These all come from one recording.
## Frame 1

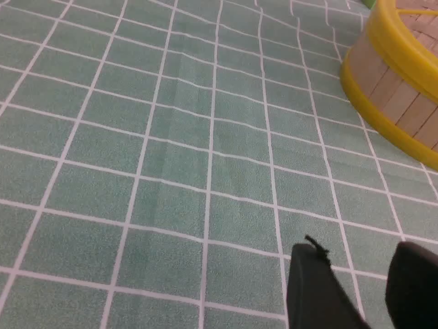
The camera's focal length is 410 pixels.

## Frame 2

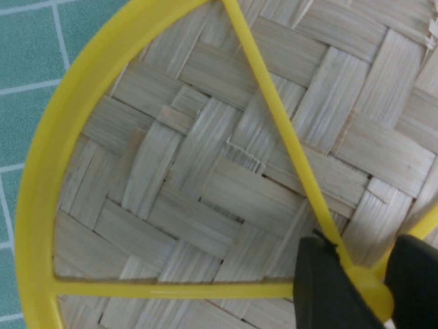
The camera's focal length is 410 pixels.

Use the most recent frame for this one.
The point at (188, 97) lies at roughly 13.3 cm from the camera.
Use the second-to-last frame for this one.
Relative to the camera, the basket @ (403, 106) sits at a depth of 35.8 cm.
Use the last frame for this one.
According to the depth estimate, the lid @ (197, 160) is 13.1 cm from the camera.
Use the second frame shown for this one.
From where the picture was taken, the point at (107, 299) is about 13.5 cm away.
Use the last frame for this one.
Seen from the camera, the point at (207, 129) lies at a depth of 13.1 cm.
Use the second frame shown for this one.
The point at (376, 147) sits 12.9 cm from the camera.
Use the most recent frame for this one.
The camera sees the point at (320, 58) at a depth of 13.2 cm.
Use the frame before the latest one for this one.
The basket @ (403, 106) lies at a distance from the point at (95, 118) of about 25.3 cm.
